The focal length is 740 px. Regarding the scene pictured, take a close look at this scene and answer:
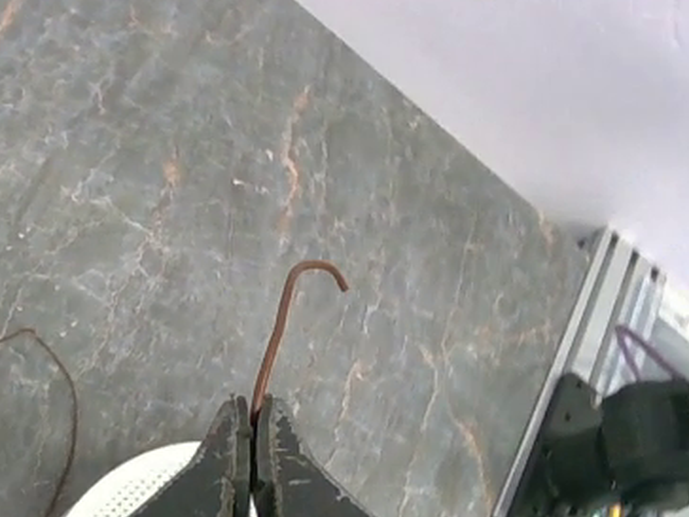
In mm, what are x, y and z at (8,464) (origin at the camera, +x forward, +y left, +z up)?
(425, 205, -125)

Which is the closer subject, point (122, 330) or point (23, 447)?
point (23, 447)

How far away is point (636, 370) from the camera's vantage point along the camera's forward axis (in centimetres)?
75.9

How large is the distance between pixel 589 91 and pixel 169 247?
0.440 m

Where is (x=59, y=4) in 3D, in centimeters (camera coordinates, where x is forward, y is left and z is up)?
(61.1, 23.7, 21.1)

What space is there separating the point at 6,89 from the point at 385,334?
35.3 cm

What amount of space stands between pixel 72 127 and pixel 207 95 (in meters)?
0.128

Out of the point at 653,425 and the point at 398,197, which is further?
the point at 398,197

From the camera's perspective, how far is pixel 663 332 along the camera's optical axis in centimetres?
80.9

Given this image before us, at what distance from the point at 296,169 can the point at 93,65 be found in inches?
7.43

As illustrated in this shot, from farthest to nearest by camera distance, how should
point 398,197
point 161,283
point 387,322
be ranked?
point 398,197, point 387,322, point 161,283

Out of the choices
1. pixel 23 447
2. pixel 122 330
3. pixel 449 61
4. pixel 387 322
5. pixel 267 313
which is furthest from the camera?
pixel 449 61

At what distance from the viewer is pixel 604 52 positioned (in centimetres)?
72.1

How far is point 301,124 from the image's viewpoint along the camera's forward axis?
68.6cm

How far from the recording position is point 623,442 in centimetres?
54.7

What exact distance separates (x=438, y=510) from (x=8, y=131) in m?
0.431

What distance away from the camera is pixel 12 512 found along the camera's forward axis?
0.414 meters

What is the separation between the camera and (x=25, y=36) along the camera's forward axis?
578 mm

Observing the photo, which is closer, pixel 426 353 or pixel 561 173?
pixel 426 353

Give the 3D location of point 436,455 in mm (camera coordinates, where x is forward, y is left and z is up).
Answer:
(589, -72, -157)

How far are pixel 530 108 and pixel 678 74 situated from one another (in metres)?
0.135

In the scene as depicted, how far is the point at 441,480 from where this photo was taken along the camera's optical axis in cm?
58.1

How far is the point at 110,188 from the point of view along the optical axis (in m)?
0.553
